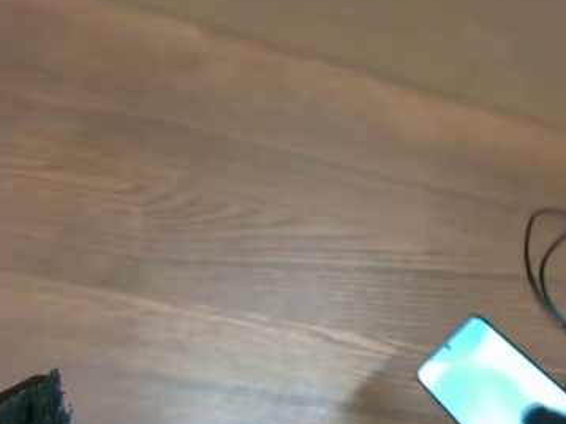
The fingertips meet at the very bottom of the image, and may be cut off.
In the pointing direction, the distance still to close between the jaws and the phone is 0.214 m.
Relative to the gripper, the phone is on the right.
